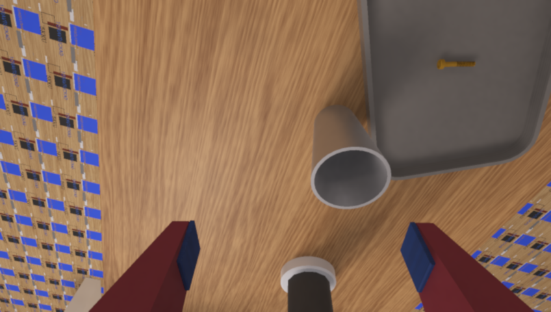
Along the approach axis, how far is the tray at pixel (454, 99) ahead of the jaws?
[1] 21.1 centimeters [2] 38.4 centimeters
[1]
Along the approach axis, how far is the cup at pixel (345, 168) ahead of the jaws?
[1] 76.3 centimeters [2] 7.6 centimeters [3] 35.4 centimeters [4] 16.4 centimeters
[4]
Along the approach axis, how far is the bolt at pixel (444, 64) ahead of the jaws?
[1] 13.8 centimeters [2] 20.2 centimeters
[2]
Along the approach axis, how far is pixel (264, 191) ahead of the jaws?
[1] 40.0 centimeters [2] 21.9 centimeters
[2]
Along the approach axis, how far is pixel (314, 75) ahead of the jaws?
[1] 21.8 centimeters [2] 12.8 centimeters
[1]
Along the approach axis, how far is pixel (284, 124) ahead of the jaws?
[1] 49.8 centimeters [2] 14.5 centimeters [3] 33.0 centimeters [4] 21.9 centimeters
[4]
